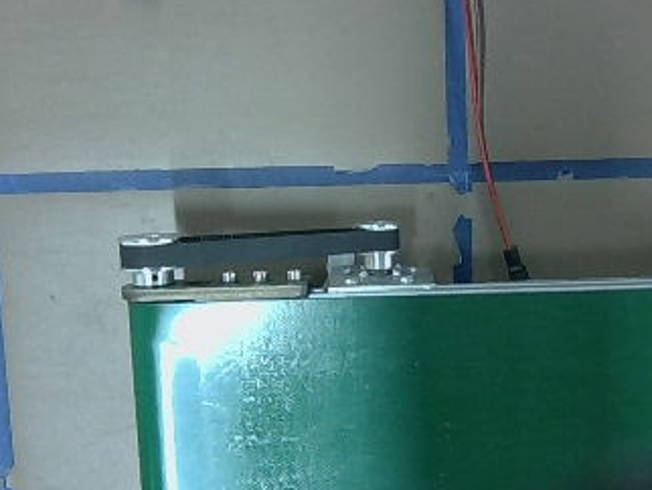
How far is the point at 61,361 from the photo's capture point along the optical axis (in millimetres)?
496

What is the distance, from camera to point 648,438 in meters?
0.405

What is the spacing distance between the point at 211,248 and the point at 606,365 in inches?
7.13

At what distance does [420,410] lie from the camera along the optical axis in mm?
412

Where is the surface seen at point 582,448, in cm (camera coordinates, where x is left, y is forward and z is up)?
(-11.4, 40.8, -9.0)

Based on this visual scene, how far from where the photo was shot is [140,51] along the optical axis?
0.472 m

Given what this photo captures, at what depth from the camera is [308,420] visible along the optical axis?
41.7 centimetres

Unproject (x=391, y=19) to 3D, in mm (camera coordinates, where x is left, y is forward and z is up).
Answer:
(-32, 462, 111)

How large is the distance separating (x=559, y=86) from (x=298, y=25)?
132mm

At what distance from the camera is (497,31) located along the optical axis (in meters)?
0.460

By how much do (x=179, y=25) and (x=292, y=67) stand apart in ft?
0.193

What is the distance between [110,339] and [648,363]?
26.8cm

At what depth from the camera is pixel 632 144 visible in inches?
18.22

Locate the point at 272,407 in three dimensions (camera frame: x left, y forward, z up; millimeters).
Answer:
(24, 417, -72)

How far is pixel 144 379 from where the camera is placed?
42.1 centimetres

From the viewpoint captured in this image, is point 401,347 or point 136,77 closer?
point 401,347

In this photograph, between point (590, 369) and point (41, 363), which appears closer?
point (590, 369)

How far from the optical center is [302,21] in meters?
0.465

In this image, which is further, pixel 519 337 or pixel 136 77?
pixel 136 77

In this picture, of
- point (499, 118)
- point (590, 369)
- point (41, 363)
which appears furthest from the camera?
point (41, 363)

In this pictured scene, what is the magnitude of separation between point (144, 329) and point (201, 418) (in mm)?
47

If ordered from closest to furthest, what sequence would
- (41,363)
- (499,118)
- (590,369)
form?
(590,369) → (499,118) → (41,363)

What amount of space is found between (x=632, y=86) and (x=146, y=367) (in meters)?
0.269
